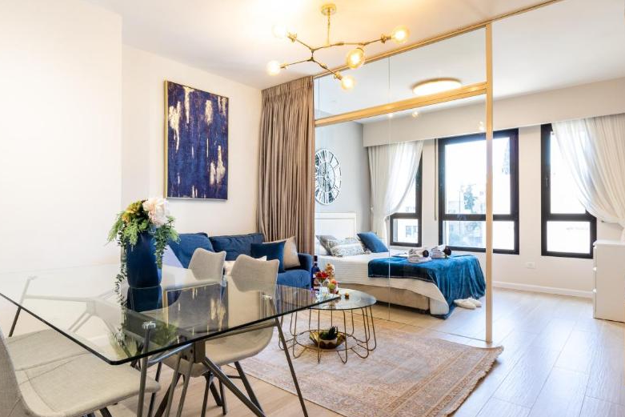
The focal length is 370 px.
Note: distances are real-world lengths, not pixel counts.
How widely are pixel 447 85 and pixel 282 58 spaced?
1747mm

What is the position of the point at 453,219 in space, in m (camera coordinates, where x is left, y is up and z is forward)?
(-1.61, -0.14, 4.46)

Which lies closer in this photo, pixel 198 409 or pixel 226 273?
pixel 198 409

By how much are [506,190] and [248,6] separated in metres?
4.60

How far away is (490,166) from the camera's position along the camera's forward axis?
3.53 metres

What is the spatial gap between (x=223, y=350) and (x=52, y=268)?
187 centimetres

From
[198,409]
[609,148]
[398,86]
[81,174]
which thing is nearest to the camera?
[198,409]

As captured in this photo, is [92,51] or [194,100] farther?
[194,100]

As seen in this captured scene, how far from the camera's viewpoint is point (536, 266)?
18.4 ft

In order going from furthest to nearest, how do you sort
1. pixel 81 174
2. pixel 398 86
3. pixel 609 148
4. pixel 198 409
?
pixel 609 148 > pixel 398 86 > pixel 81 174 > pixel 198 409

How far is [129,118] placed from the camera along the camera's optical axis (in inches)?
147

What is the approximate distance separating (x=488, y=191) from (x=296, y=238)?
2.24 metres

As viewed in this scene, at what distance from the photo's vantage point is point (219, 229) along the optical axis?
461 centimetres

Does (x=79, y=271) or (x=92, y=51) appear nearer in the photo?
(x=79, y=271)

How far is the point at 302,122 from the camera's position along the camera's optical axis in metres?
4.78

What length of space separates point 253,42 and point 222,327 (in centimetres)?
322

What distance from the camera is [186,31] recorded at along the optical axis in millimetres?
3497

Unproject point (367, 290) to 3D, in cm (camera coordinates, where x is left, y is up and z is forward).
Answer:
(-64, -99, 451)

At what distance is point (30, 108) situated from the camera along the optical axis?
2662mm

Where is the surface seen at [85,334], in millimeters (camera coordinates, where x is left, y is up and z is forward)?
(818, -452, 1269)

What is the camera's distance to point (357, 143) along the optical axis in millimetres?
4610

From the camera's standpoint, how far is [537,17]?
3471 mm

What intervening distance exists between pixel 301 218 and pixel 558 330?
9.52 feet
